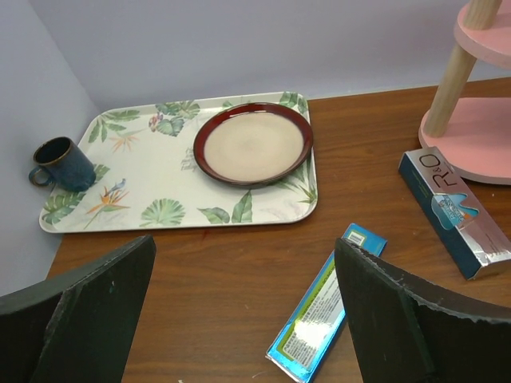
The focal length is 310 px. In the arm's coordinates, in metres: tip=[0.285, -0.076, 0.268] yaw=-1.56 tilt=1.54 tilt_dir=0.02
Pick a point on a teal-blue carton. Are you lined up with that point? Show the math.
Teal-blue carton: at (302, 343)
Going straight down, the gripper lands at: (280, 353)
Error right in the picture ~ 0.022 m
Error up in the picture ~ 0.009 m
Picture right, in the arm's axes = (cos(yaw), sin(yaw)) = (cos(-1.56), sin(-1.56)) = (0.011, -1.000)
Picture up, in the arm's axes = (-sin(yaw), cos(yaw)) = (1.000, 0.011)
Move = error right * picture right + error up * picture up = 0.022 * (0.011, -1.000) + 0.009 * (1.000, 0.011) = (0.009, -0.022) m
Target = tip + move = (0.285, -0.076) + (0.009, -0.022) = (0.294, -0.098) m
Distance to move = sqrt(0.009**2 + (-0.022)**2) = 0.024 m
Lined up (within 0.02 m)? 0.024 >= 0.02, so no
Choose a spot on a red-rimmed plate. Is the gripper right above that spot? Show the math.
Red-rimmed plate: at (252, 144)
Going straight down, the gripper lands at: (280, 353)
Error right in the picture ~ -0.034 m
Error up in the picture ~ 0.336 m
Picture right, in the arm's axes = (cos(yaw), sin(yaw)) = (cos(-1.56), sin(-1.56)) = (0.011, -1.000)
Picture up, in the arm's axes = (-sin(yaw), cos(yaw)) = (1.000, 0.011)
Move = error right * picture right + error up * picture up = -0.034 * (0.011, -1.000) + 0.336 * (1.000, 0.011) = (0.336, 0.038) m
Target = tip + move = (0.285, -0.076) + (0.336, 0.038) = (0.621, -0.038) m
Distance to move = sqrt(0.336**2 + 0.038**2) = 0.338 m
Lined up (within 0.02 m)? 0.338 >= 0.02, so no
